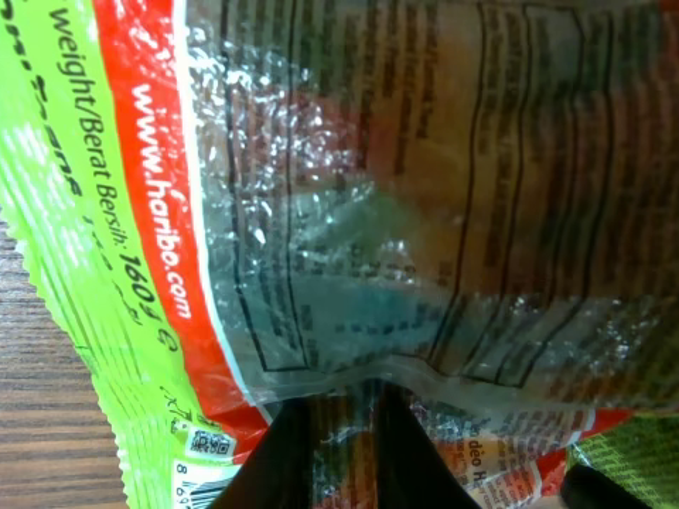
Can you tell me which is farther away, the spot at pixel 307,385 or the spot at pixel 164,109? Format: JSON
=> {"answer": "spot at pixel 307,385"}
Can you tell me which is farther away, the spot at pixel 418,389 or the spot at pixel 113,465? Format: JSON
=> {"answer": "spot at pixel 113,465"}
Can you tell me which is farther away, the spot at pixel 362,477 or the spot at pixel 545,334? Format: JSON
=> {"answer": "spot at pixel 362,477"}
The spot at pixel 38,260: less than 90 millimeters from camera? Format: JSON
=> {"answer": true}
